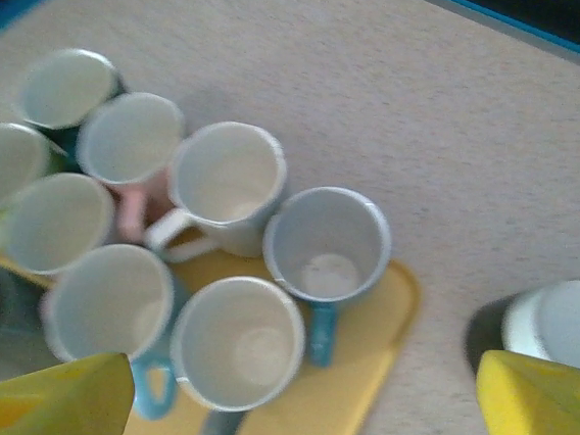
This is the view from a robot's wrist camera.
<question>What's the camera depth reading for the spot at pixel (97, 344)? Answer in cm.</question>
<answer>From the viewpoint of this photo, the spot at pixel (97, 344) is 28.9 centimetres away.</answer>
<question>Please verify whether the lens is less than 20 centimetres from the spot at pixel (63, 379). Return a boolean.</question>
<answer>True</answer>
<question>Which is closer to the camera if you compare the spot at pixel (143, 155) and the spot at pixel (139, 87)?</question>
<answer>Between the spot at pixel (139, 87) and the spot at pixel (143, 155), the nearer to the camera turns out to be the spot at pixel (143, 155).</answer>
